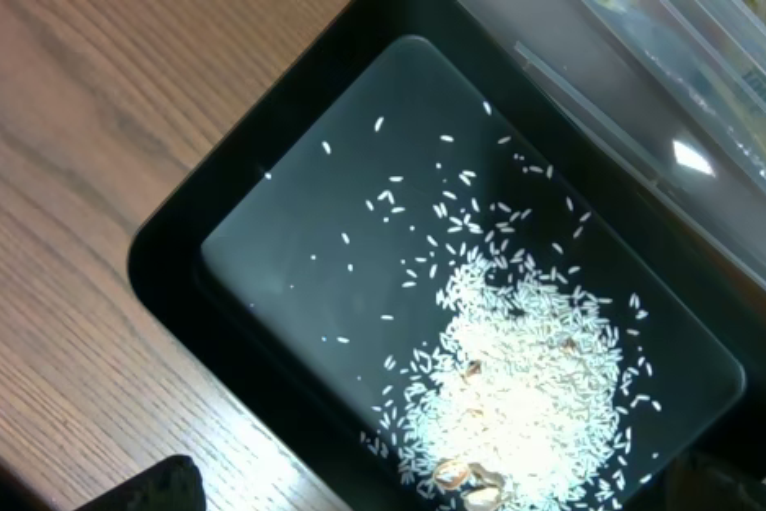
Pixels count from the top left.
In the direction the gripper is pointing, how far off is the black tray at (216, 263)?
Options: 12 cm | 18 cm

18 cm

Would a move to the left bring the gripper in line with the black tray at (216, 263)?
Options: No | Yes

Yes

